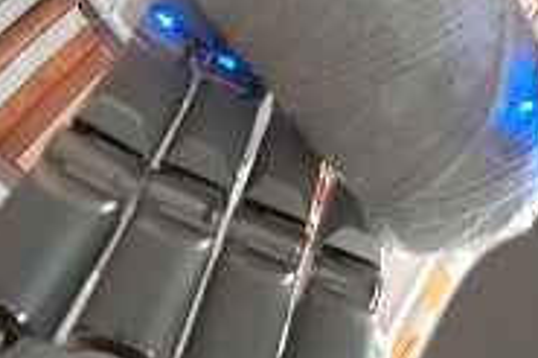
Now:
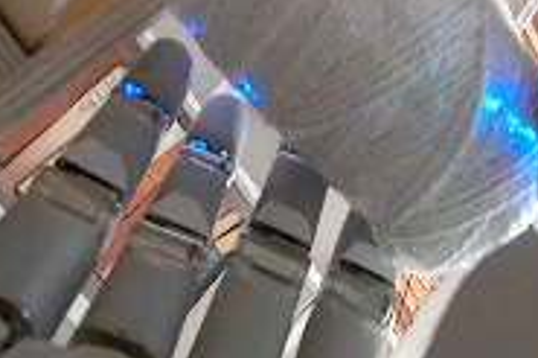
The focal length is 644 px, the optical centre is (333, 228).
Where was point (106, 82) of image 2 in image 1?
out of view
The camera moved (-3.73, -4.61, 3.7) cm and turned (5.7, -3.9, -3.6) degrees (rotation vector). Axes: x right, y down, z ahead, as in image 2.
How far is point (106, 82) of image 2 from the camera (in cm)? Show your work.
Match in image 1: out of view, so can't triangulate
Depth by eye ≈ 51.2 cm
